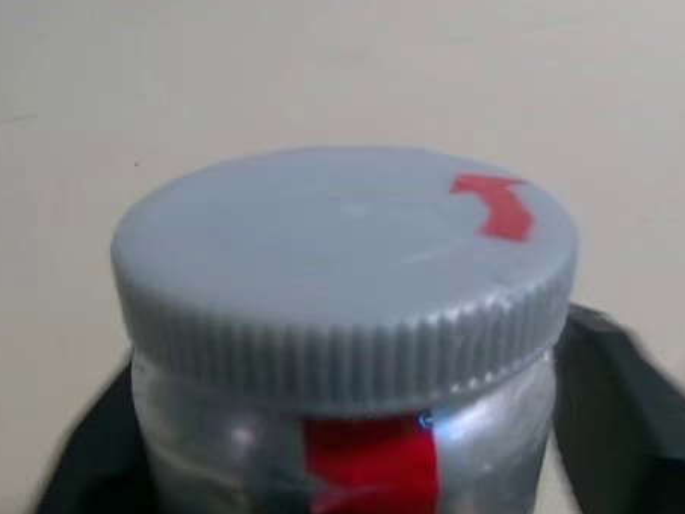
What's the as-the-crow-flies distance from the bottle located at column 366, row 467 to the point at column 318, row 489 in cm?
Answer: 0.6
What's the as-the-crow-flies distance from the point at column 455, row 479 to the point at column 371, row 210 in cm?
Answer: 3.7
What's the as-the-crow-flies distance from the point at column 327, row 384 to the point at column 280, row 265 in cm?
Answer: 1.6
